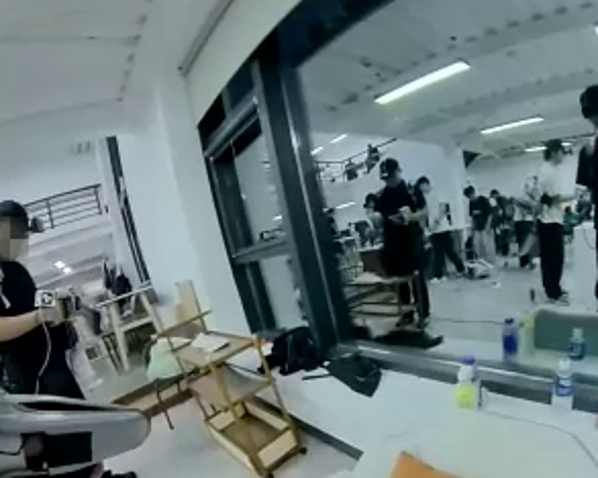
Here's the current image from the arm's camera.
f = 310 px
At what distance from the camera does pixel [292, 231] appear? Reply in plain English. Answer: 1.68 m from the camera.
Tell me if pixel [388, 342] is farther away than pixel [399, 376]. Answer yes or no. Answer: yes
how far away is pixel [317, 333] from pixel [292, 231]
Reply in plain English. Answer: Roughly 0.57 m in a straight line.
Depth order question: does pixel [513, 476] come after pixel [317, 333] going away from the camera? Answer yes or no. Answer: no
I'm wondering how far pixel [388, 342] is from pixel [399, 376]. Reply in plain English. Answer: ~0.33 m
